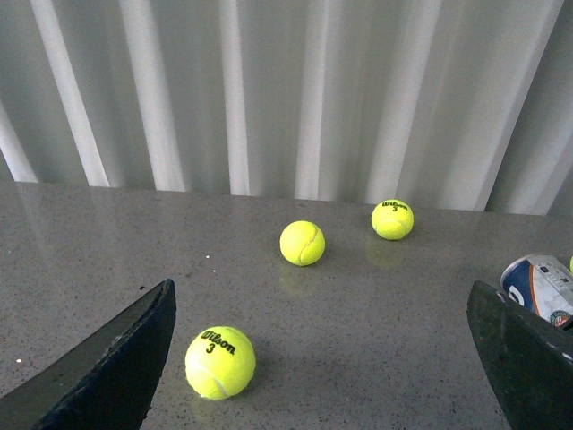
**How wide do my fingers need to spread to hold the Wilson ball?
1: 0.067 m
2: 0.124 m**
1

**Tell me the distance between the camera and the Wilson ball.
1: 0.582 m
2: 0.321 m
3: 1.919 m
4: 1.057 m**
2

